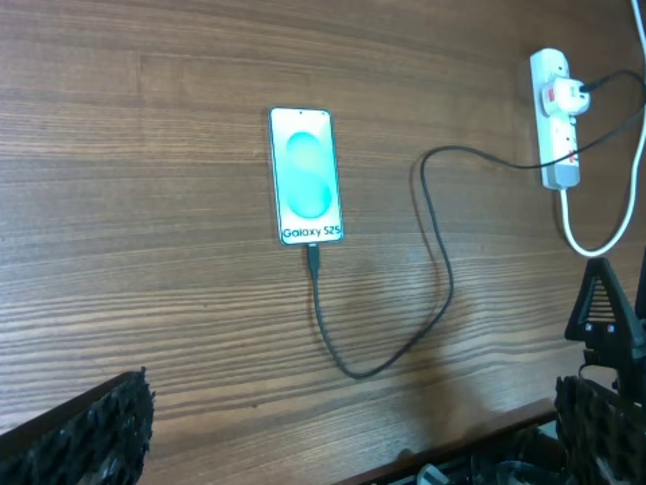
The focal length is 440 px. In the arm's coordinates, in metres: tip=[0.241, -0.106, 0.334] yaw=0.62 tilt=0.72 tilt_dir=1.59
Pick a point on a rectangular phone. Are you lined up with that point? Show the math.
Rectangular phone: at (300, 127)
Where the gripper would land if lowered vertically: (194, 319)
Gap right in the image ≈ 0.096 m
Gap up in the image ≈ 0.202 m
Image right, in the arm's axes = (cos(yaw), sin(yaw)) = (cos(0.62), sin(0.62)) = (0.814, 0.581)
Image up, in the arm's axes = (-sin(yaw), cos(yaw)) = (-0.581, 0.814)
Move = gap right * image right + gap up * image up = 0.096 * (0.814, 0.581) + 0.202 * (-0.581, 0.814) = (-0.039, 0.220) m
Goal = tip + move = (0.241, -0.106) + (-0.039, 0.220) = (0.202, 0.114) m
Distance to move = sqrt((-0.039)^2 + 0.220^2) = 0.223 m
Lined up (within 0.02 m)? 0.223 >= 0.02, so no
